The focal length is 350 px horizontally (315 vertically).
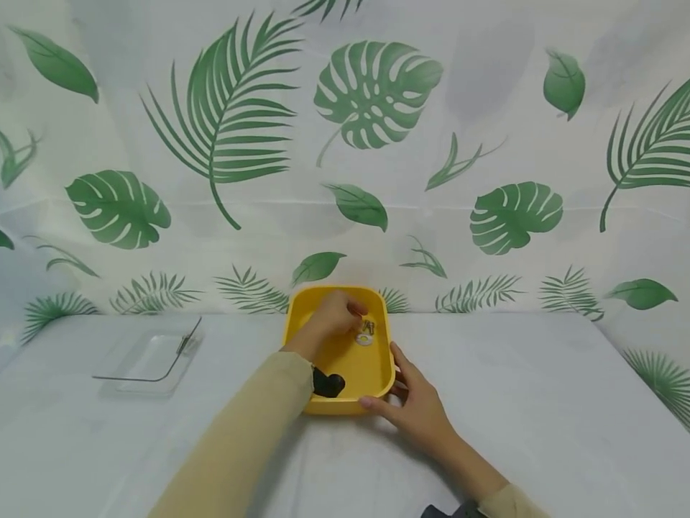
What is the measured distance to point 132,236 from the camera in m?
0.568

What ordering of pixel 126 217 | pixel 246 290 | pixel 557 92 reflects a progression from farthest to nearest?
pixel 246 290
pixel 126 217
pixel 557 92

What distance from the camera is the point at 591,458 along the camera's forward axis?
434mm

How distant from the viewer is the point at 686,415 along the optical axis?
0.491 m

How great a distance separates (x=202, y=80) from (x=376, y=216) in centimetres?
29.1

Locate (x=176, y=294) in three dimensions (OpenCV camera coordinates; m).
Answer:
(-0.304, 0.072, 0.644)

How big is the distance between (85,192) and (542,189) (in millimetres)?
656

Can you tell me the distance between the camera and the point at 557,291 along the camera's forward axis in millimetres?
652

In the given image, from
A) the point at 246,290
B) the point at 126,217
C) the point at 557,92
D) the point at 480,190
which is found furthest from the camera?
the point at 246,290

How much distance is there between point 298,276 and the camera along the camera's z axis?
0.622 m

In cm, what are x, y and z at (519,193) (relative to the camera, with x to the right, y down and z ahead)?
(25.6, -10.6, 49.8)

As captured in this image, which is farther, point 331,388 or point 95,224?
point 95,224

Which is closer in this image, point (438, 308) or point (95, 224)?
point (95, 224)

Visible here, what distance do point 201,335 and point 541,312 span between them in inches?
25.59

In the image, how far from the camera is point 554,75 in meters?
0.399

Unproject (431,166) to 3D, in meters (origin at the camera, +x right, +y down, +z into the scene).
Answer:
(0.119, -0.140, 0.474)

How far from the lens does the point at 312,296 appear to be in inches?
22.79

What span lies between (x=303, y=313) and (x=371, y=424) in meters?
0.201

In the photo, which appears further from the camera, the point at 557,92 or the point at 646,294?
the point at 646,294

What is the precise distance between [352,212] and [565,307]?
0.492 m

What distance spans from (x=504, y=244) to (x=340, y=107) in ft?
1.160

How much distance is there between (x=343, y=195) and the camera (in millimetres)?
512

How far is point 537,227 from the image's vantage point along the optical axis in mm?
538
